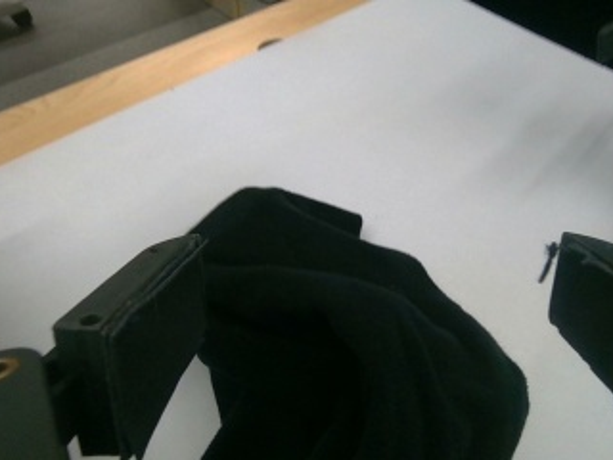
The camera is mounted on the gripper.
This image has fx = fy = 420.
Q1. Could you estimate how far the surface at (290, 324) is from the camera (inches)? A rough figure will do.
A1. Around 8 in.

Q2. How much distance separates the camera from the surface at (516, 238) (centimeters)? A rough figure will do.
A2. 31 cm.

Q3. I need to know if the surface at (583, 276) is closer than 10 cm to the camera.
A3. Yes.

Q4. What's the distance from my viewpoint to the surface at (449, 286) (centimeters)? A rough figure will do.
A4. It's 28 cm away.

